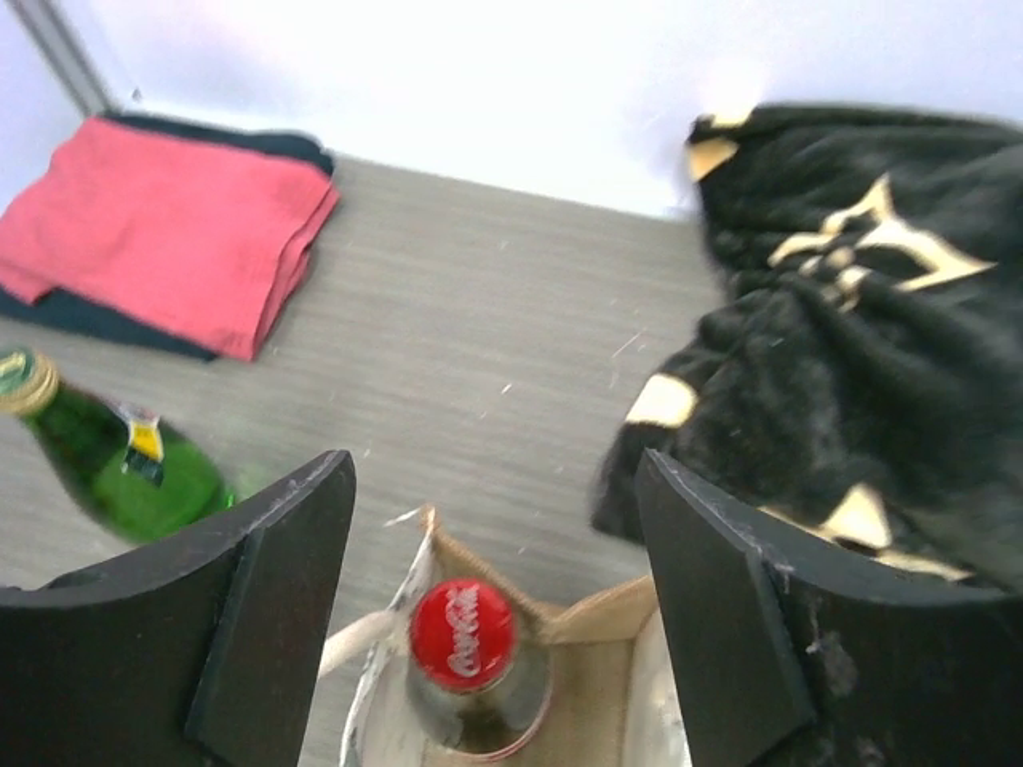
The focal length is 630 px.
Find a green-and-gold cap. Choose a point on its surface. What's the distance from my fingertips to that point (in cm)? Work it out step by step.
Where the fingertips would meet: pixel (493, 466), depth ~ 14.9 cm
Green-and-gold cap: pixel (29, 379), depth ~ 26.3 cm
Forward = object depth - fingertip depth = 26.3 - 14.9 = 11.4 cm
Right of the fingertips ~ -19.8 cm
Down from the fingertips ~ -2.3 cm
Straight-line distance = sqrt(forward**2 + right**2 + down**2) = sqrt(11.4**2 + (-19.8)**2 + (-2.3)**2) = 23.0 cm
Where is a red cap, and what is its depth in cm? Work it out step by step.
Pixel: (464, 622)
Edges: (462, 579), (462, 691)
Size in pixels = 691 - 579 = 112 px
True size ~ 2.6 cm
Depth = focal length * true size / size in pixels = 630 * 2.6 / 112 = 14.6 cm
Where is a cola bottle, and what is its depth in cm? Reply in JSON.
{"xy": [481, 679], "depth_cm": 15.1}
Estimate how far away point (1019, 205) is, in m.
0.38
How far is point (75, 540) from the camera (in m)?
0.41
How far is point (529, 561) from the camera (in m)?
0.41
